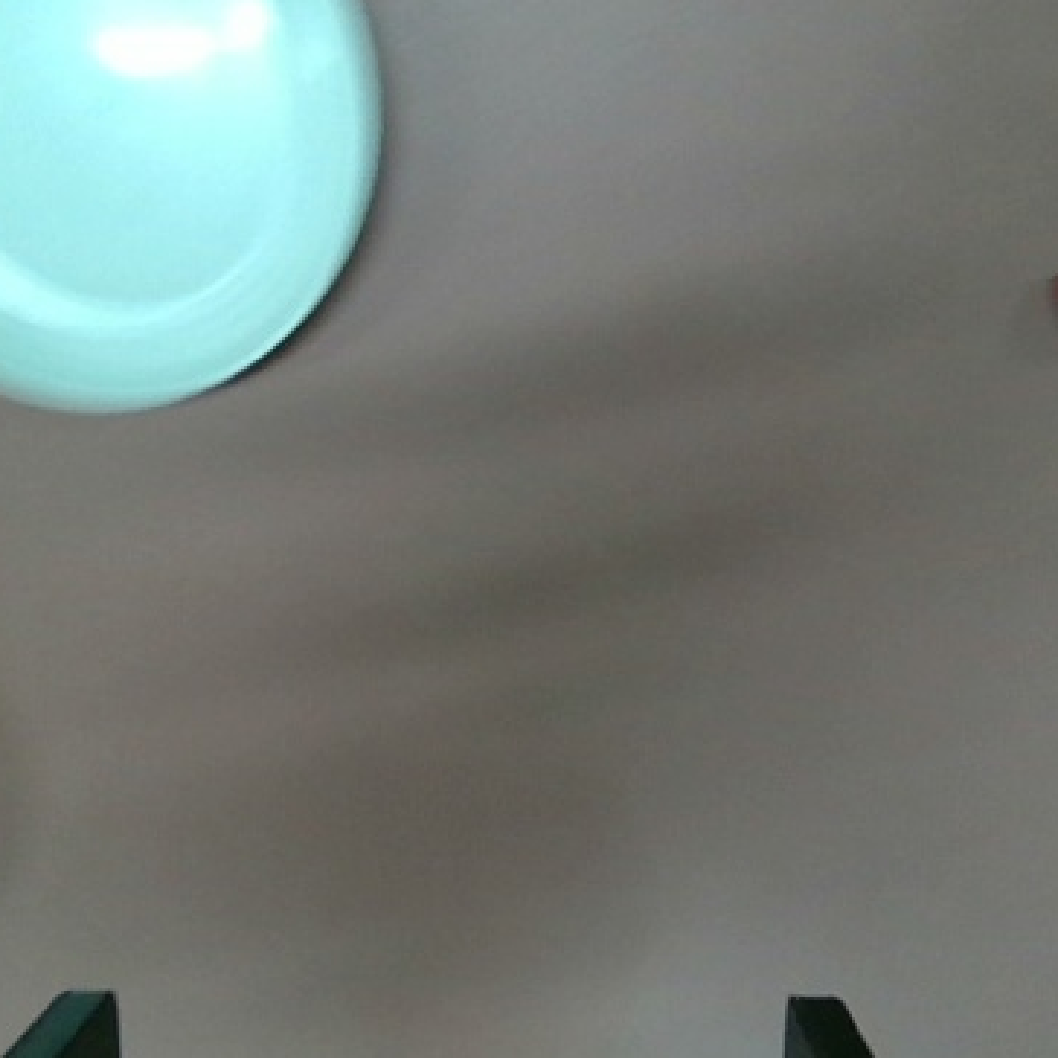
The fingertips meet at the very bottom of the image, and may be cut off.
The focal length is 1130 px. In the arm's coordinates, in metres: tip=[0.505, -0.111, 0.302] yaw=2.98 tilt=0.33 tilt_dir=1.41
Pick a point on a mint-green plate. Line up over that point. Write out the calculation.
Mint-green plate: at (74, 114)
Going straight down, the gripper lands at: (496, 438)
Gap right in the image ≈ -0.144 m
Gap up in the image ≈ 0.120 m
Image right, in the arm's axes = (cos(yaw), sin(yaw)) = (cos(2.98), sin(2.98)) = (-0.987, 0.161)
Image up, in the arm's axes = (-sin(yaw), cos(yaw)) = (-0.161, -0.987)
Move = gap right * image right + gap up * image up = -0.144 * (-0.987, 0.161) + 0.120 * (-0.161, -0.987) = (0.123, -0.142) m
New position = tip + move = (0.505, -0.111) + (0.123, -0.142) = (0.628, -0.253) m
Distance to move = sqrt(0.123^2 + (-0.142)^2) = 0.188 m
Already lined up (within 0.02 m)? 0.188 >= 0.02, so no
